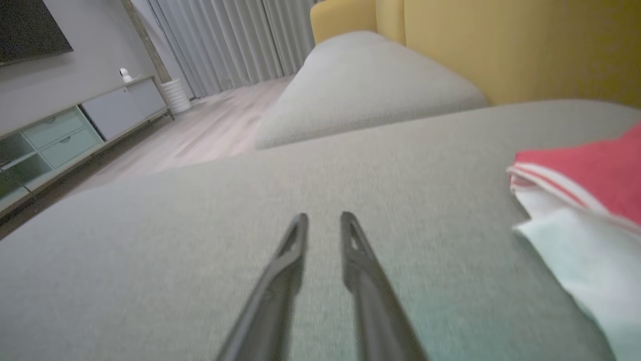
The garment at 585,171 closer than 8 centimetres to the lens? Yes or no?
no
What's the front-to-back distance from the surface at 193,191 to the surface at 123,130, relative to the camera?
Roughly 180.7 centimetres farther from the camera.
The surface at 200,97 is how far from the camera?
It's about 357.5 centimetres away.
